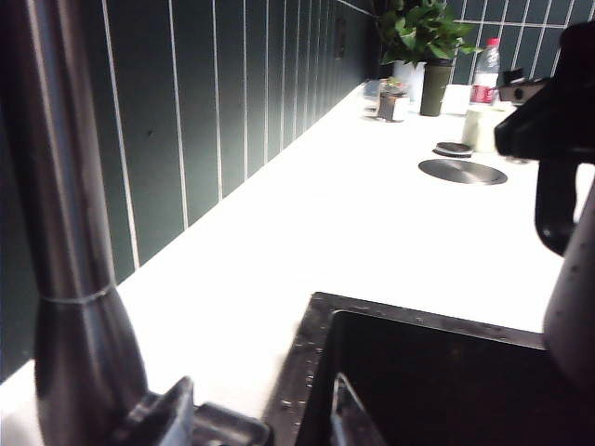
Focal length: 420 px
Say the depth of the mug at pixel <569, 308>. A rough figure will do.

12 cm

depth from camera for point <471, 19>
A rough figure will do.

171 cm

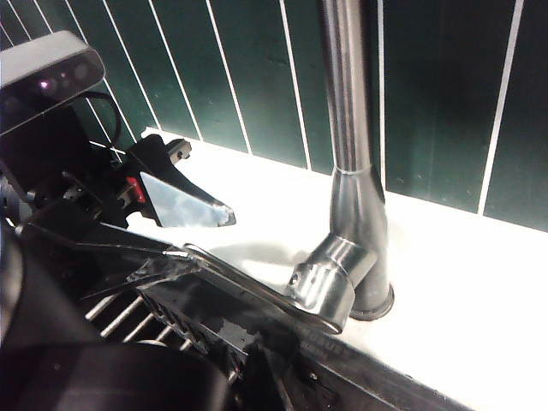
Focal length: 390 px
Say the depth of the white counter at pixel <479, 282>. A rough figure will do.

32 cm

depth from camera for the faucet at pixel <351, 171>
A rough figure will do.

23 cm

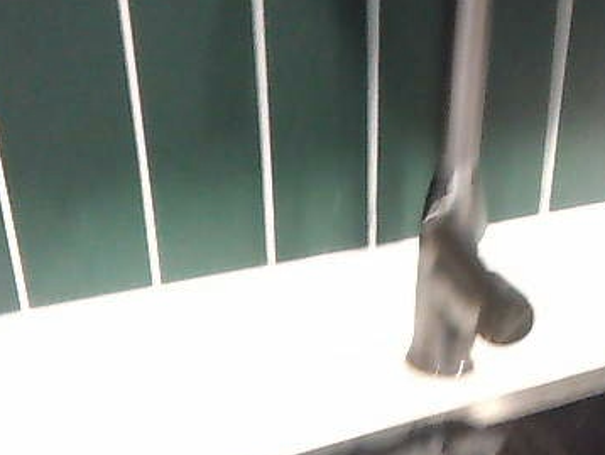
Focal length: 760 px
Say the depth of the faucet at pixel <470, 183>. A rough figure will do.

45 cm

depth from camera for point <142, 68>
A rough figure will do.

44 cm

